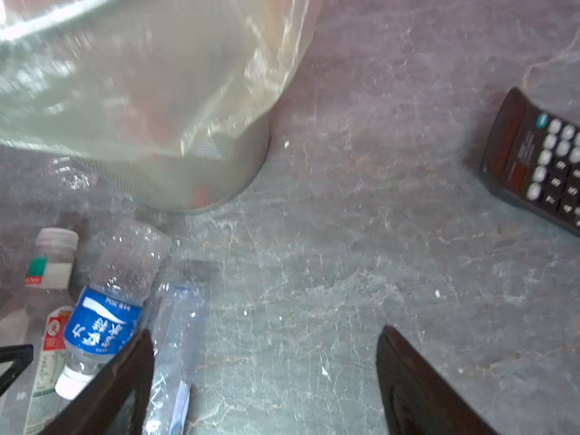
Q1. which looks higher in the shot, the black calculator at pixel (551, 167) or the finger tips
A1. the black calculator at pixel (551, 167)

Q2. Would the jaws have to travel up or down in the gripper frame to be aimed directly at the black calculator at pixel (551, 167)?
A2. down

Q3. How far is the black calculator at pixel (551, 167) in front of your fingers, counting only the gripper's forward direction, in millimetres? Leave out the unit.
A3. 238

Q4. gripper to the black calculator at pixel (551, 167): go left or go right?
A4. right

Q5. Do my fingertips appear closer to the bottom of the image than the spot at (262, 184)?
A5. yes

